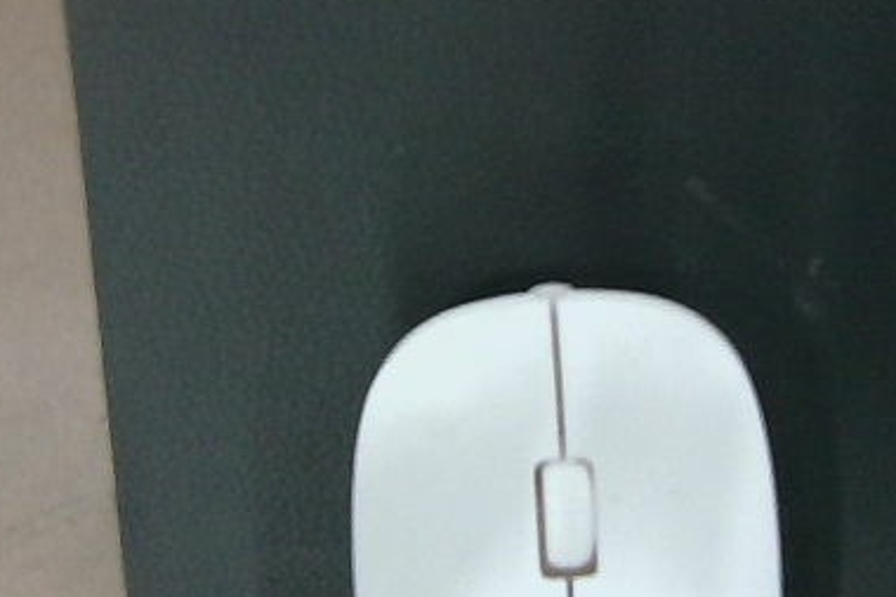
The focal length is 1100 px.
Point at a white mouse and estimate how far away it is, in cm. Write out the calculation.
Position in the image: (569, 562)
Edge pixels: (354, 568), (779, 568)
Apparent size = 779 - 354 = 425 px
Actual size ≈ 5.7 cm
Distance from the camera = focal length · actual size / apparent size = 1100 · 5.7 / 425 = 14.8 cm
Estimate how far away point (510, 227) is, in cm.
15.4
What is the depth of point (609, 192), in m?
0.15
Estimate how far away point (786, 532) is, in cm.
17.0
